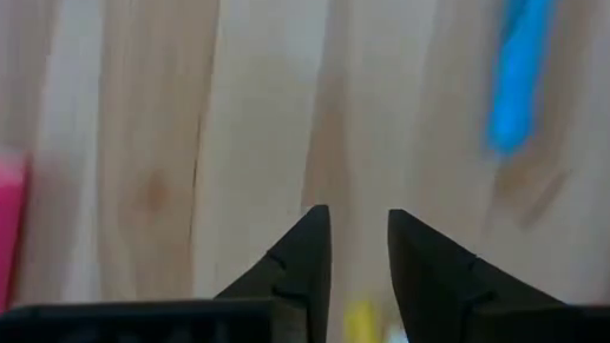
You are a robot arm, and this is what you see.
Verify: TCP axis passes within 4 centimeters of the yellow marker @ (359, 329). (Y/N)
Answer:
N.
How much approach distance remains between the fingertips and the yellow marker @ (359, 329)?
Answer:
Still 5.1 centimeters.
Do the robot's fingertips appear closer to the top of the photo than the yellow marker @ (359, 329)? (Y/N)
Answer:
Y.
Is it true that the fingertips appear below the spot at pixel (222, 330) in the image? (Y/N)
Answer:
N.
